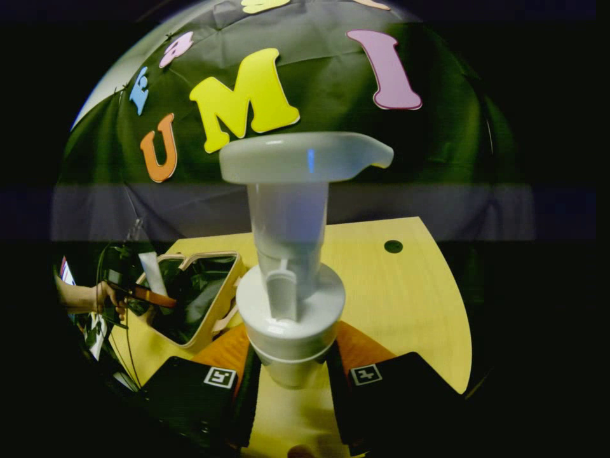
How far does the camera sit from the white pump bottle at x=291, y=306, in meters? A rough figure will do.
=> 0.07
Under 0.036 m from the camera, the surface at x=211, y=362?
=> No.
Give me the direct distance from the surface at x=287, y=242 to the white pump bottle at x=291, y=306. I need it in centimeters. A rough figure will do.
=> 3
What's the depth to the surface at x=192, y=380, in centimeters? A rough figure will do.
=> 5
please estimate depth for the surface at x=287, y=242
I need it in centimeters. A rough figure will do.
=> 6
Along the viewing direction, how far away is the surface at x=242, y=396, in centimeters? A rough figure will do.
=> 5
